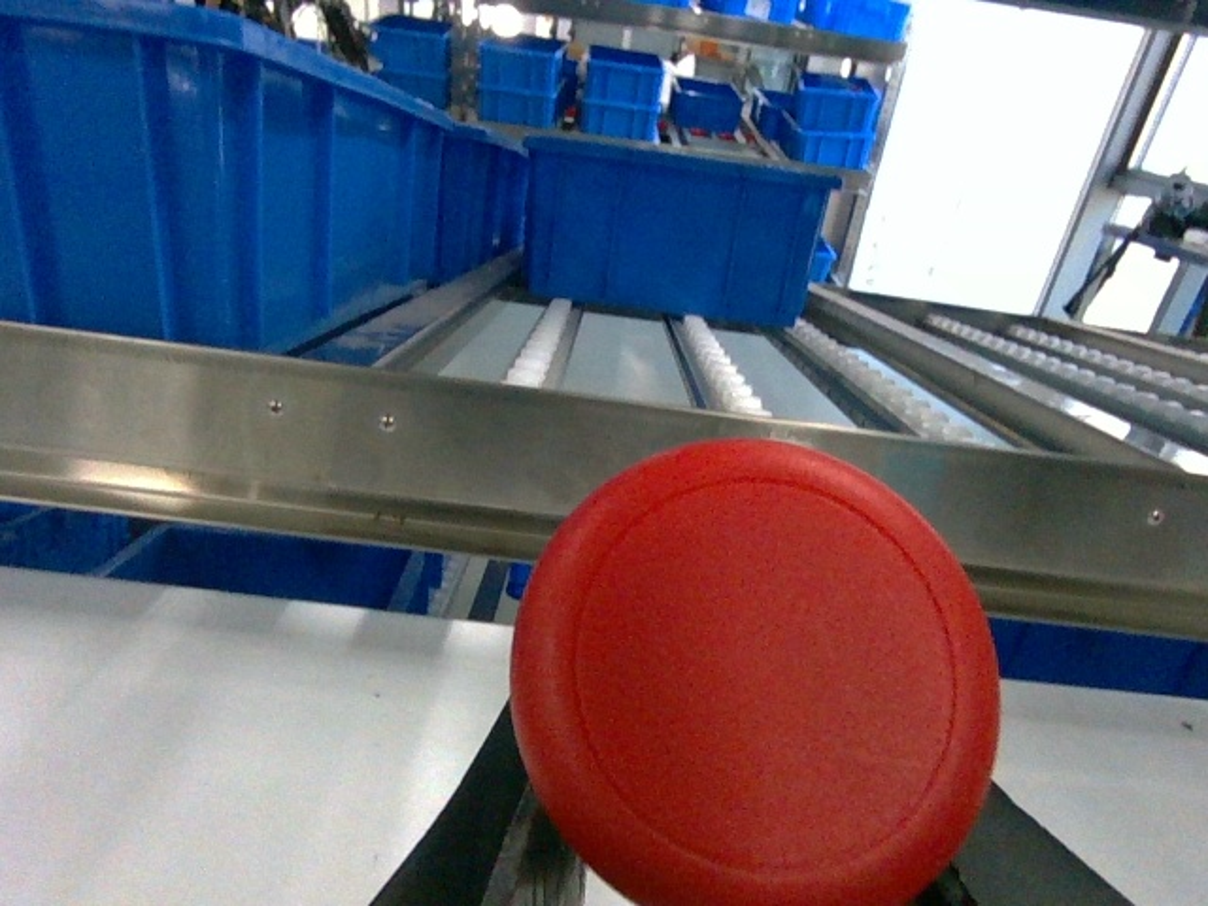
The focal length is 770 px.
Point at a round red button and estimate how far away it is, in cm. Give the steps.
Location: (757, 671)
Edge pixels: (510, 672), (997, 672)
Apparent size = 997 - 510 = 487 px
Physical size: about 4.1 cm
Depth = focal length * physical size / apparent size = 770 * 4.1 / 487 = 6.5 cm
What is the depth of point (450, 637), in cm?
47.3
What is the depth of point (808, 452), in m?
0.067
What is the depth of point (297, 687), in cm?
42.5
